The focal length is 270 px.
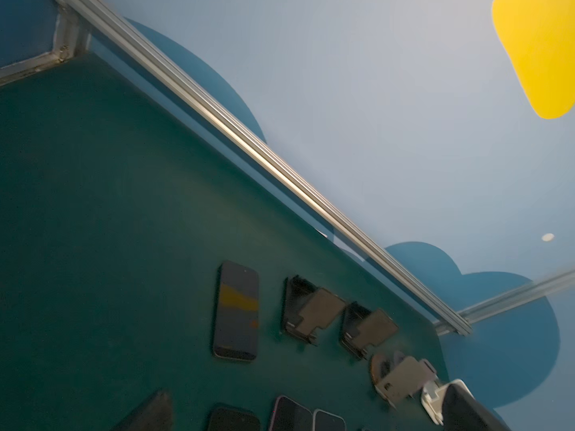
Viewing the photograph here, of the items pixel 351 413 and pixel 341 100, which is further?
pixel 341 100

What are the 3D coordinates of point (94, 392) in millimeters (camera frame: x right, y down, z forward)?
(-189, 163, 270)

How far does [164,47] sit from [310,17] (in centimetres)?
26.0

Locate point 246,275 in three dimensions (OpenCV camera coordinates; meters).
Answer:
(-0.067, 0.096, 0.453)

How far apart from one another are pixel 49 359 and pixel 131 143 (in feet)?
0.996

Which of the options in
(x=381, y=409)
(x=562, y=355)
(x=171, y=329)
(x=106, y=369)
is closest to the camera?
(x=106, y=369)

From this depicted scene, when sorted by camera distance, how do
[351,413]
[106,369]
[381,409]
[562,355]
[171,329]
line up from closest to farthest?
[106,369], [171,329], [351,413], [381,409], [562,355]

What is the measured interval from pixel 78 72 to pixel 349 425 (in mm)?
696

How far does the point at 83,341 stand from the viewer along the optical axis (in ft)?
0.942

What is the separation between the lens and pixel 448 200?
0.598m

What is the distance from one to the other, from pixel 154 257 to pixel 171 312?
0.074 meters

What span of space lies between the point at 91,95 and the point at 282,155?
0.332m

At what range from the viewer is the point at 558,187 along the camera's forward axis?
21.21 inches

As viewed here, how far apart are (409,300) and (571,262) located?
0.425 metres

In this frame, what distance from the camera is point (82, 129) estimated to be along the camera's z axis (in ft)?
1.369

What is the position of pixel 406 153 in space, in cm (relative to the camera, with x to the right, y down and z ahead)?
(25.1, -11.9, 55.2)

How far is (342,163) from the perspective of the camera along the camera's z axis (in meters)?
0.586

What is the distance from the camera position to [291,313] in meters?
0.451

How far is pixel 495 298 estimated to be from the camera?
75.7 centimetres

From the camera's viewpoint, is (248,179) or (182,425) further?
(248,179)

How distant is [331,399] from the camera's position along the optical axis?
0.431 m

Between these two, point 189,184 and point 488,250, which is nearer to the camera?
point 189,184

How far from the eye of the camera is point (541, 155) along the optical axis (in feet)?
1.669
